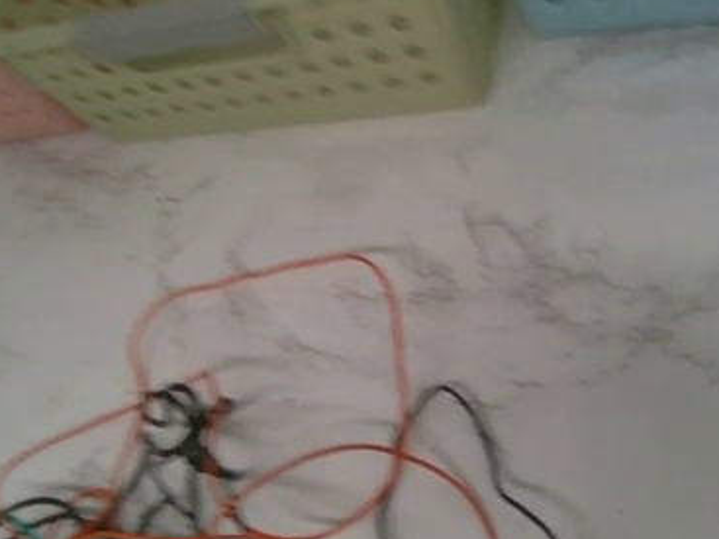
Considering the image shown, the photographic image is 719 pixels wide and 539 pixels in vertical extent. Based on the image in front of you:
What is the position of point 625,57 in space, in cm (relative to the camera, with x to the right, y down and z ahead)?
(9.9, -7.9, 28.7)

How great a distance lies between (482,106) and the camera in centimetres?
30.4

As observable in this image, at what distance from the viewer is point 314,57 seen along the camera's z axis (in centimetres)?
28.8

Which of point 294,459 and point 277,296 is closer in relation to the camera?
point 294,459

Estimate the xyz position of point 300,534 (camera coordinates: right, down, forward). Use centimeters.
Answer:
(-1.9, 8.8, 25.3)

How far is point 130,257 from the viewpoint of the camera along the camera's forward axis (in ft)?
1.140

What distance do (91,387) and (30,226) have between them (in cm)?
10.9

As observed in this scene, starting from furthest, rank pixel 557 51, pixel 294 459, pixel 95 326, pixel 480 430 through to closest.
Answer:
pixel 95 326, pixel 557 51, pixel 294 459, pixel 480 430

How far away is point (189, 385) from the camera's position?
0.987 feet

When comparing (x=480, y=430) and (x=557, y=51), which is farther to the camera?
(x=557, y=51)

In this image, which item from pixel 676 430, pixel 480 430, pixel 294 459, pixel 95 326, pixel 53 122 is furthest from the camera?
pixel 53 122

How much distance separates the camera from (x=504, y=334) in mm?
256

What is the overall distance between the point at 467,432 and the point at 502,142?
112 millimetres

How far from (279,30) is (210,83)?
0.203 ft

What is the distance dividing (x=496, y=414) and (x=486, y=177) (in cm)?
9.2

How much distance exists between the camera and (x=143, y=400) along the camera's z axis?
306 mm

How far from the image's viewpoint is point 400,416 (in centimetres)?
25.8

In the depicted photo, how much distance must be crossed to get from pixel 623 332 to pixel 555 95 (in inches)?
3.97

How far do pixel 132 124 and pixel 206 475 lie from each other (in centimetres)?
17.3

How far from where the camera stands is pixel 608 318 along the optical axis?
0.799 feet

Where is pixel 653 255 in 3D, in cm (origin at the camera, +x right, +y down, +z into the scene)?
(9.5, -0.4, 24.7)

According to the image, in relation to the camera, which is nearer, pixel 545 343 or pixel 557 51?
pixel 545 343

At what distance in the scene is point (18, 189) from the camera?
40.5cm
